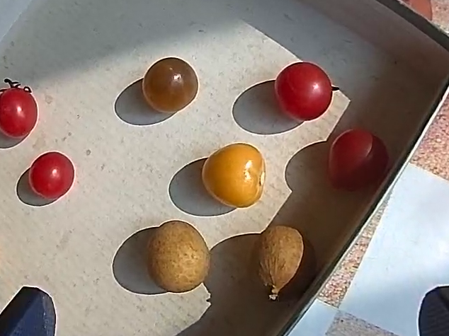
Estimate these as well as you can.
- Which way, left or right in the image, would the dark brown-yellow fruit near <177, 257> be shoved if the red tomato near <303, 88> were pushed straight into it?
- Left
- Which of the dark brown-yellow fruit near <177, 257> or the red tomato near <303, 88> has the larger y coordinate if y increases downward in the image?
- The dark brown-yellow fruit
- If the arms must not cross, with one working from the image's left and the other from its right, which object goes to the left arm, the red tomato near <303, 88> or the dark brown-yellow fruit near <177, 257>?
- The dark brown-yellow fruit
